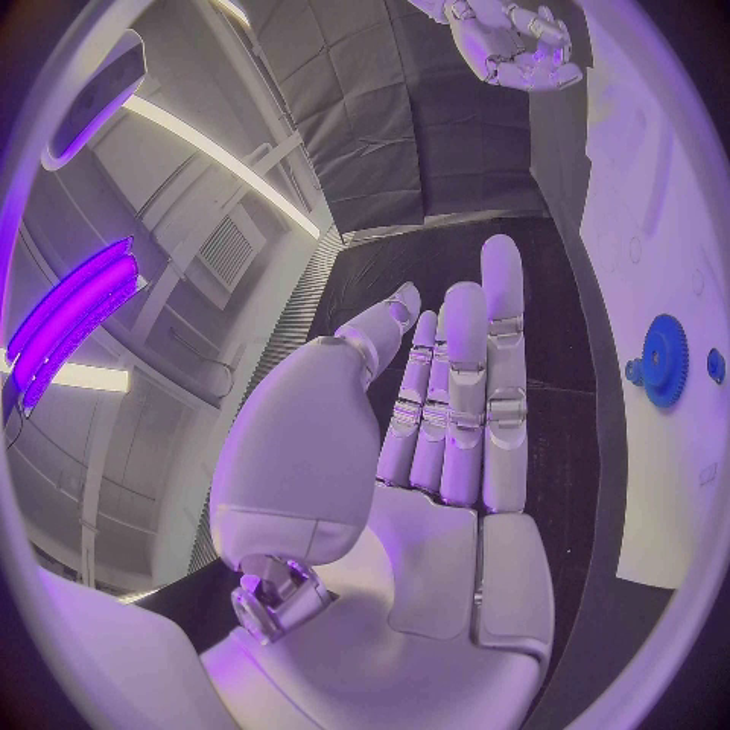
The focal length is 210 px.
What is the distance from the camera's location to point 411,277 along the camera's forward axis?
3.155 feet

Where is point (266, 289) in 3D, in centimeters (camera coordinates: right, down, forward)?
(-95.6, -58.2, 174.6)

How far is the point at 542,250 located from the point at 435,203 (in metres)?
0.610

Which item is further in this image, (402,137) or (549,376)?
(402,137)

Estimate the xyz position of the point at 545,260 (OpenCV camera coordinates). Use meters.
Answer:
(0.803, -0.387, 0.687)

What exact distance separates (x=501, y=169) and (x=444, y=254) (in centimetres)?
49.2

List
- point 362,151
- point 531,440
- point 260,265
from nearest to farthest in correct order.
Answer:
point 531,440
point 362,151
point 260,265

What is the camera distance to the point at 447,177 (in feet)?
2.858

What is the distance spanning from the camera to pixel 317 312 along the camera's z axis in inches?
46.07

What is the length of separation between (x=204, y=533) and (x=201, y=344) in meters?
1.133

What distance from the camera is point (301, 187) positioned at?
207.9 centimetres

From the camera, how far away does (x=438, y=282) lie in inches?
34.97

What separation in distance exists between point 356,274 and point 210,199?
1259mm

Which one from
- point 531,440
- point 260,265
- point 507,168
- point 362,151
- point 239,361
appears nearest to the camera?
point 531,440

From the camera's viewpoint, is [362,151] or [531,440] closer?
[531,440]

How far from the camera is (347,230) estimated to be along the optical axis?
1.301m

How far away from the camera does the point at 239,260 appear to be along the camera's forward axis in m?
1.538

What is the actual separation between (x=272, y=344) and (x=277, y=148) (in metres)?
1.714

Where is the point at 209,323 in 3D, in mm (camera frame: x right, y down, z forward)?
(-1319, -291, 1388)

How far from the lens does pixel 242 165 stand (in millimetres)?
926

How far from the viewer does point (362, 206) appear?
1133 mm

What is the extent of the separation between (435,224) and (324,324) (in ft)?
2.614

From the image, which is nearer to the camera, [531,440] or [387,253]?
[531,440]
